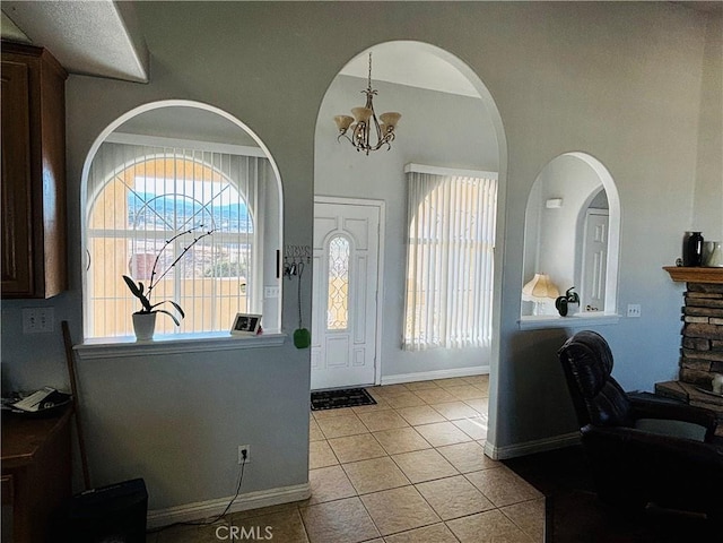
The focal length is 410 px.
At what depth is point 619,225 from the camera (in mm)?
3340

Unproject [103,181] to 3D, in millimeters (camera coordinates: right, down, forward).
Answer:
(-2300, -800, 3697)

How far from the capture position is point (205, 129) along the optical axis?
12.8 ft

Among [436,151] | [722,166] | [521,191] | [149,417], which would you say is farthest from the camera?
[436,151]

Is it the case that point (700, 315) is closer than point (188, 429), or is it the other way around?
point (188, 429)

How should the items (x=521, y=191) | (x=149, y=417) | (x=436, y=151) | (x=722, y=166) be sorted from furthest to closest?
(x=436, y=151), (x=722, y=166), (x=521, y=191), (x=149, y=417)

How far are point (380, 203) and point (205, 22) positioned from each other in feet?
8.35

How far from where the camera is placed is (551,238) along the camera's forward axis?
16.9ft

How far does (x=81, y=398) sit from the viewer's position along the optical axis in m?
2.11

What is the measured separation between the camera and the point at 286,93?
237cm

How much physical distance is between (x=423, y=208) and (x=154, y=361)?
3.21m

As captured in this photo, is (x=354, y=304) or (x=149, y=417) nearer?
(x=149, y=417)

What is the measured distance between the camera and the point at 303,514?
239 cm

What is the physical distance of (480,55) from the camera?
281cm

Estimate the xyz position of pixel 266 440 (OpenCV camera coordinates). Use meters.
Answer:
(-0.56, 0.99, 2.44)

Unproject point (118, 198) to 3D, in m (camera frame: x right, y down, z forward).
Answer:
(-2.22, -0.66, 3.78)

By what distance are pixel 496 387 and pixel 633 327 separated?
1.40m

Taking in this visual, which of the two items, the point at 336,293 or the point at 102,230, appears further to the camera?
the point at 336,293

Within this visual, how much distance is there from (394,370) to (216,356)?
2755mm

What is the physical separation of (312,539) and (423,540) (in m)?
0.58

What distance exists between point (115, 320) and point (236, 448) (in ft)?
7.32

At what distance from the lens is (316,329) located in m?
4.36

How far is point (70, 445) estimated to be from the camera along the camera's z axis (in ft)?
6.79
